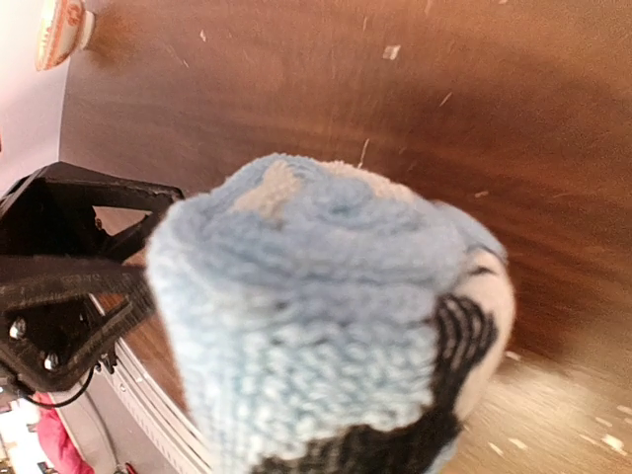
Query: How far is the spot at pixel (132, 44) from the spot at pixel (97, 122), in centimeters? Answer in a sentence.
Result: The segment joining the spot at pixel (132, 44) and the spot at pixel (97, 122) has a length of 10.1 centimeters.
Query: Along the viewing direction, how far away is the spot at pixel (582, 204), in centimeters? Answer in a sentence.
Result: The camera sees the spot at pixel (582, 204) at a depth of 8.1 centimeters.
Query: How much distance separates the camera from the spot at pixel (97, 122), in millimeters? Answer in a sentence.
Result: The camera is separated from the spot at pixel (97, 122) by 275 millimeters.
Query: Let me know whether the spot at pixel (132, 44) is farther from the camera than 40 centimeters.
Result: no
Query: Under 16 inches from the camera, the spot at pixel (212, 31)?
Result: yes
